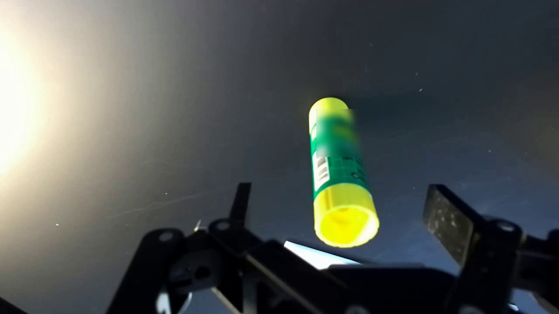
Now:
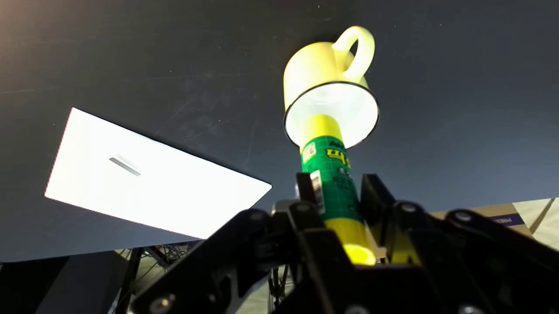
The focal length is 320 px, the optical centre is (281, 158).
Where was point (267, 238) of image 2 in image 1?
on the gripper
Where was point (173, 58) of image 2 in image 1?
[421, 172]
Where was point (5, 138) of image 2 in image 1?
hidden
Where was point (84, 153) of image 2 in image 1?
hidden
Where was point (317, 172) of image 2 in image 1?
moved
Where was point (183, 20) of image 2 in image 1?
[448, 126]
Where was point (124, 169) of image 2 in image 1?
hidden
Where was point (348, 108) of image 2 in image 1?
out of view
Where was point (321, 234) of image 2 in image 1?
on the gripper
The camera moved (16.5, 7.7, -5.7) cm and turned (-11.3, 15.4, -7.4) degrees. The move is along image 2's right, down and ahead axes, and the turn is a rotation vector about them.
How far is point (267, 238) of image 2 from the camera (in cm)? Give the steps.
In image 1: it moves with the camera, so can't triangulate
Depth by eye: about 11.6 cm
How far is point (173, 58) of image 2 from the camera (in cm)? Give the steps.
In image 1: (421, 172)
Lens distortion: small
Without the rotation = (421, 172) rotated by (11.3, -15.4, 7.4) degrees = (329, 121)
Parallax in x = 329 - 173 = 156 px
Pixels from centre = 329 - 281 = 48 px
Depth = (focal length * move right - pixels from centre * move ahead) / parallax = (320 * 16.5 - 48 * (-5.7)) / 156 = (5280 - (-273.6)) / 156 = 5553.6 / 156 = 35.6 cm
